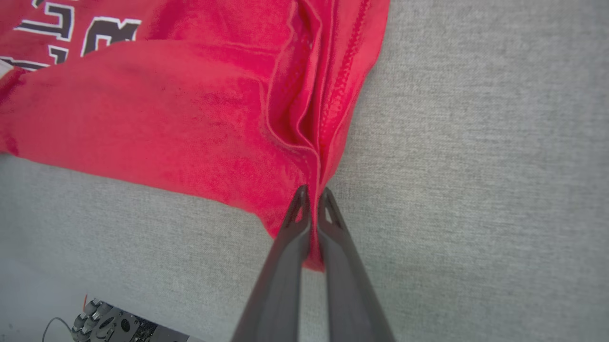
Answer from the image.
Q: What's the camera depth reading for the spot at (x=260, y=127)?
Options: 12.6 cm | 7.0 cm
A: 12.6 cm
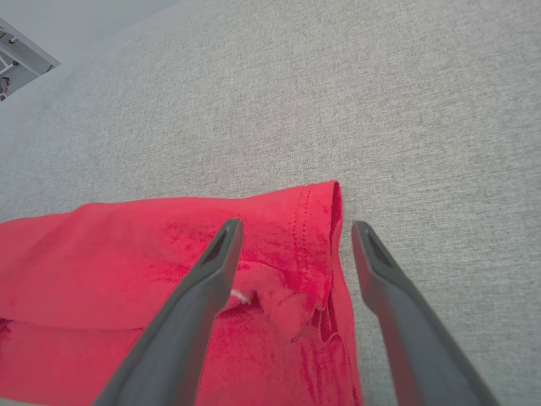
Q: What's the camera depth reading for the spot at (x=27, y=321)?
Options: 41.2 cm | 29.3 cm | 20.8 cm | 57.9 cm
A: 20.8 cm
